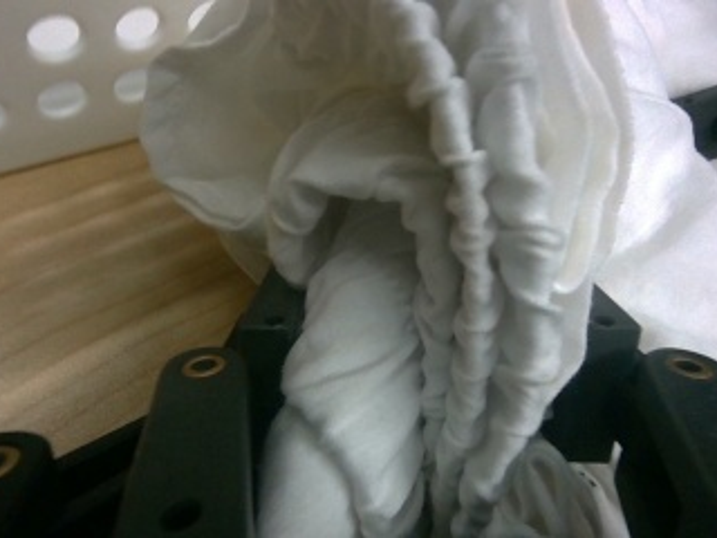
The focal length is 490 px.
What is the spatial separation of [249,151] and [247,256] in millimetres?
29

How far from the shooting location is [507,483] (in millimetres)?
69

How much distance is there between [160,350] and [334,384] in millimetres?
53

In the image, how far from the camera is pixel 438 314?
70 millimetres

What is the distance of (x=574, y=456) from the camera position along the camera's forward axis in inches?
2.97

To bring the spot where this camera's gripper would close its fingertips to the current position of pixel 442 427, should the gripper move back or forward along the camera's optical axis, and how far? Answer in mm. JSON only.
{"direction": "back", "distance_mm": 41}

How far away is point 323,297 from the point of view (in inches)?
3.11

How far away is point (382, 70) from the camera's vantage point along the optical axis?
71 mm

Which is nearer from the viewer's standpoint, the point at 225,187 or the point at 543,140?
the point at 543,140

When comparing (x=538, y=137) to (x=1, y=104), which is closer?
(x=538, y=137)

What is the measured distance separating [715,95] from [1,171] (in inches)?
7.90

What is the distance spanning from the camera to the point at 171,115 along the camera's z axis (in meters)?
0.088

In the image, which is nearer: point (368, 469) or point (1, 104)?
point (368, 469)

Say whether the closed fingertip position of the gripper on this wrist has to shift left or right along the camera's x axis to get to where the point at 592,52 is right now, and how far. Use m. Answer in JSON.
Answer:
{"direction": "right", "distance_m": 0.019}

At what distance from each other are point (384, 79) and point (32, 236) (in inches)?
3.33

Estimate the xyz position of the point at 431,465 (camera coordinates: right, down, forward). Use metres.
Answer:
(0.011, 0.030, 0.073)

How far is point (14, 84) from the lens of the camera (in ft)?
0.293

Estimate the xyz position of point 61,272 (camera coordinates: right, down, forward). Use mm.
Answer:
(-64, 1, 106)

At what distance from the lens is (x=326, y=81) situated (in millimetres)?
78

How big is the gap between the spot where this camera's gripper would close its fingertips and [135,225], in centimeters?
6.8

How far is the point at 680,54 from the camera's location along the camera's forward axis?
0.156 metres

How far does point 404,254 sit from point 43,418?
0.246ft

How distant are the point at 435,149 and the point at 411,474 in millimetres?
46

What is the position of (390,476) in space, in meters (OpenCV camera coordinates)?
(0.005, 0.029, 0.068)

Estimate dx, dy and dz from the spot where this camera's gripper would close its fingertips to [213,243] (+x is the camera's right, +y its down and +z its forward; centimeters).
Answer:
(-4.9, -1.4, 1.0)
